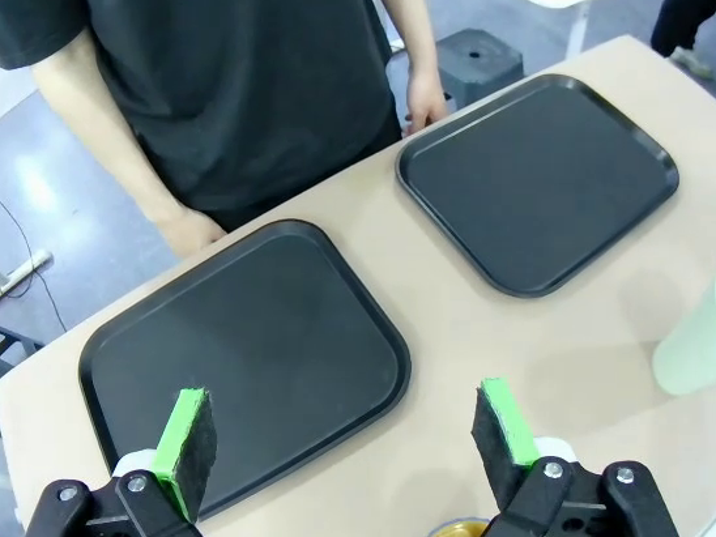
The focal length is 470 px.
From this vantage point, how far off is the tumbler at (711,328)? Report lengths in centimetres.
31.1 cm.
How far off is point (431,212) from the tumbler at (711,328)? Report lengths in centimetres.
33.4 cm.
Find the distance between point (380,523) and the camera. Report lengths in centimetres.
39.6 cm.
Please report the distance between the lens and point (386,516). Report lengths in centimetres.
39.9 cm.
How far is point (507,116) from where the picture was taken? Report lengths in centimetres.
61.6 cm.
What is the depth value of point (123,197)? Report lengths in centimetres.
181.4 cm.
